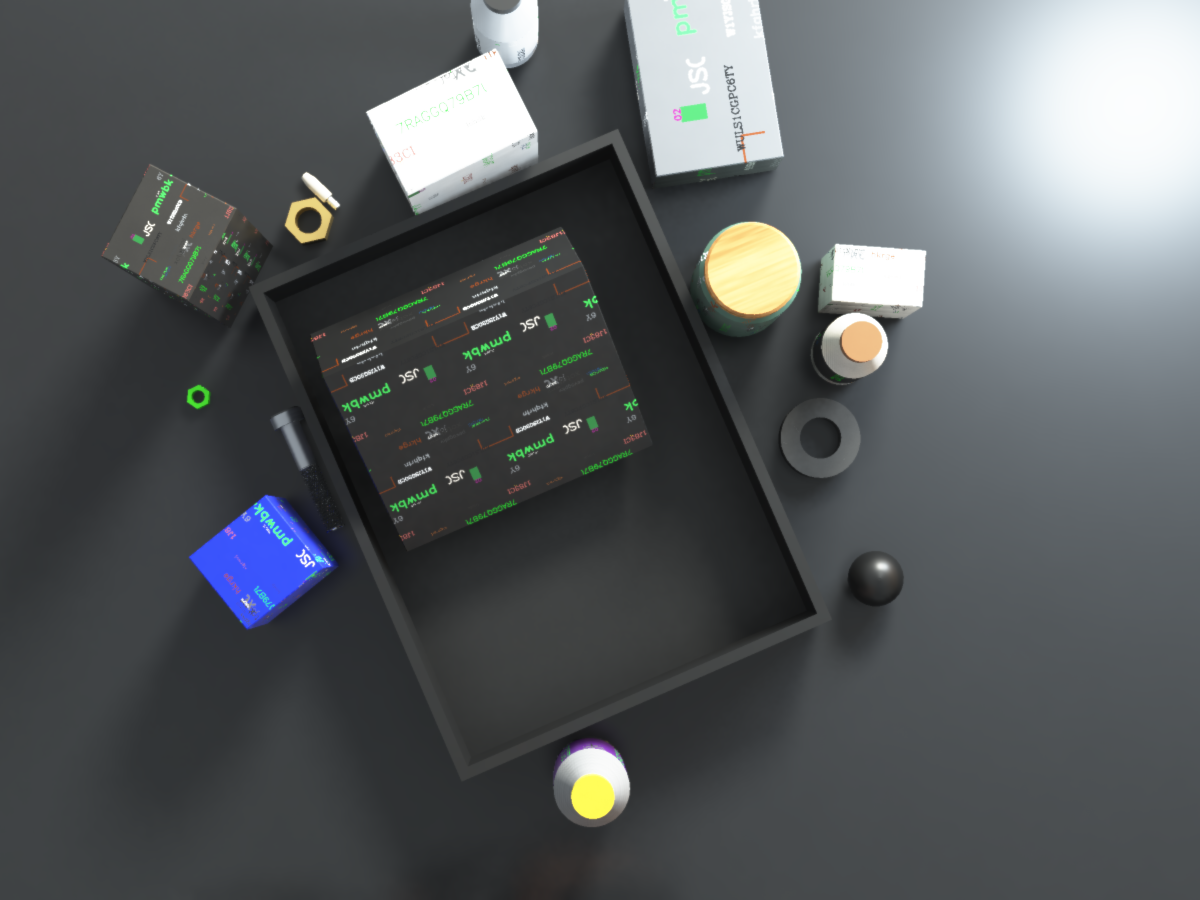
Range to the box @ (264, 561)?
1.66 m.

The bottle @ (849, 349) — depth?
1.67 m.

What's the as-the-crow-flies distance from the box @ (264, 561) to the bottle @ (849, 349)?
0.45 m.

distance from camera to point (711, 148)?
1.74 m.

What's the z-distance of point (911, 405) from the camera?
1.80 m.

